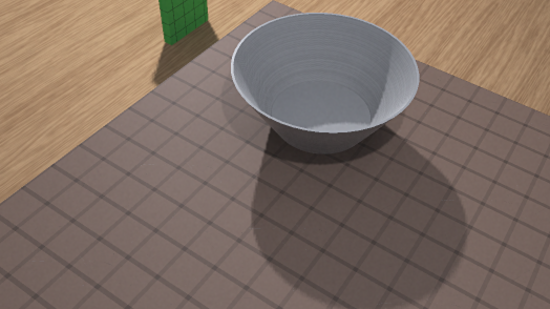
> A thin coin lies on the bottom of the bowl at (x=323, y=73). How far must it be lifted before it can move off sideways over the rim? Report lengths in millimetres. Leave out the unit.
77
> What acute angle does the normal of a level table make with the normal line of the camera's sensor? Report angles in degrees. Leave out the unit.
42
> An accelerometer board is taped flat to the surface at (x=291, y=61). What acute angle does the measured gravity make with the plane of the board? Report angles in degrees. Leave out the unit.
30
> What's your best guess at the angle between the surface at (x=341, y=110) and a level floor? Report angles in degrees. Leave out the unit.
0
